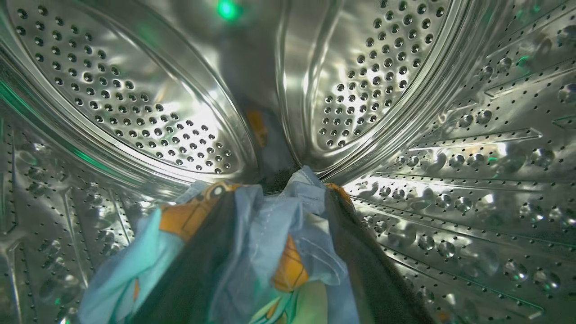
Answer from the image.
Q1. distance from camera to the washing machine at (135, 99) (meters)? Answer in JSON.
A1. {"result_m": 0.265}

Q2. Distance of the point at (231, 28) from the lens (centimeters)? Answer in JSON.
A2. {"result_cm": 21.8}

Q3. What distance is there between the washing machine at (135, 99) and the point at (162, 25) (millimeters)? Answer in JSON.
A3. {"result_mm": 99}

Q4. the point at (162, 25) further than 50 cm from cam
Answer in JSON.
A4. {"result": false}

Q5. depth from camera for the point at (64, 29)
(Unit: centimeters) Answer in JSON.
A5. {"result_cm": 21.2}

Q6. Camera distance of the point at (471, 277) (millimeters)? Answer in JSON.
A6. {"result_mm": 162}

